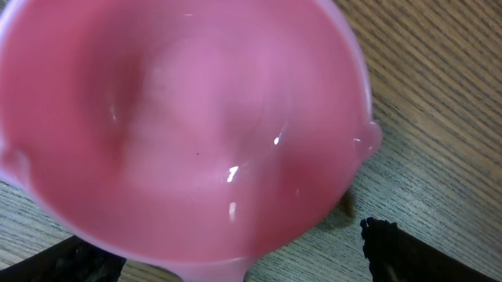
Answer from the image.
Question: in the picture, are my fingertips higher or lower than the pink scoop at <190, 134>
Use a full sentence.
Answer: The fingertips are lower in the picture.

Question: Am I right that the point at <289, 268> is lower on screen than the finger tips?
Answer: Yes.

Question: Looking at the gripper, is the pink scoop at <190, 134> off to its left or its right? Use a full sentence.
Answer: To bring the tool in line with the pink scoop at <190, 134>, nudge it left.

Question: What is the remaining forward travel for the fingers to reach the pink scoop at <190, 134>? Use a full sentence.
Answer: To be level with the pink scoop at <190, 134>, the gripper must still advance 0.006 m.

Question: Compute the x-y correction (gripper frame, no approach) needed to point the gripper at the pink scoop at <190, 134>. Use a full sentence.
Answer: The sideways and vertical offset from the gripper's axis to the pink scoop at <190, 134> is 0.019 m to the left and 0.037 m up.

